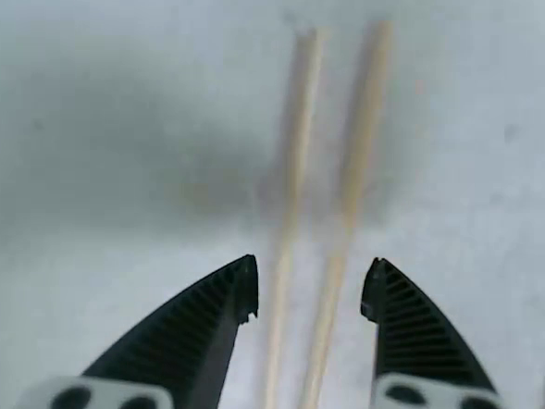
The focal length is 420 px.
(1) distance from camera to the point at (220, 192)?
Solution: 144 mm
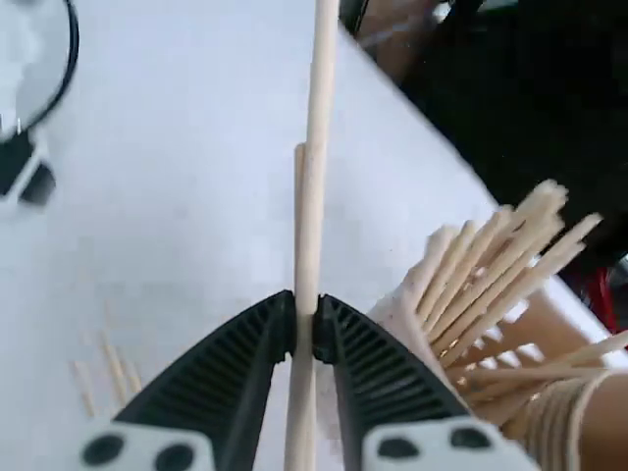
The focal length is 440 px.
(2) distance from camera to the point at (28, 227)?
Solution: 285 mm
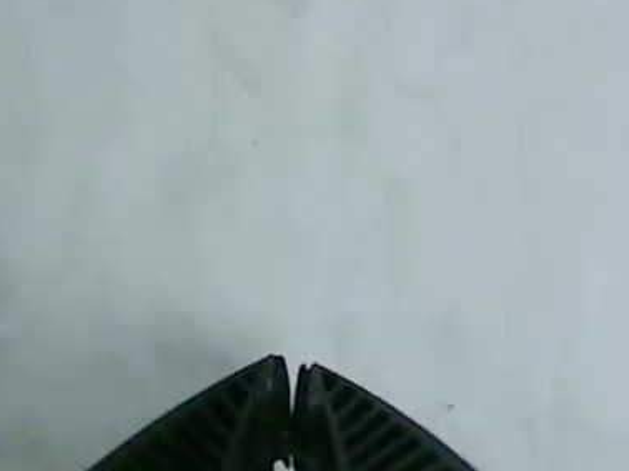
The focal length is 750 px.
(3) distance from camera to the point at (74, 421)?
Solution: 154 mm
